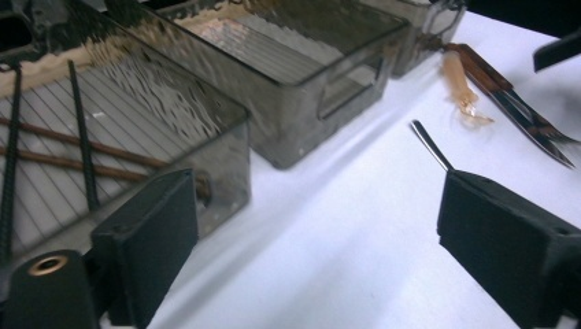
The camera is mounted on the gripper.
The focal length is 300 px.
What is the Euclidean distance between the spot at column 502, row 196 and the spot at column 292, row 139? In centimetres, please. 14.8 centimetres.
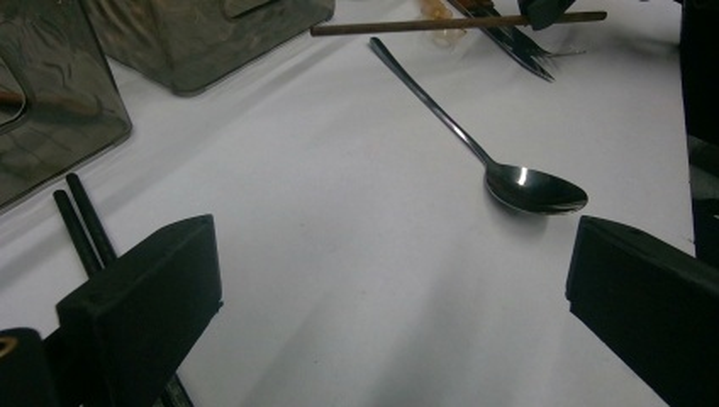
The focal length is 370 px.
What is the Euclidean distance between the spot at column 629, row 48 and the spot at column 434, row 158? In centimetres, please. 26.7 centimetres.
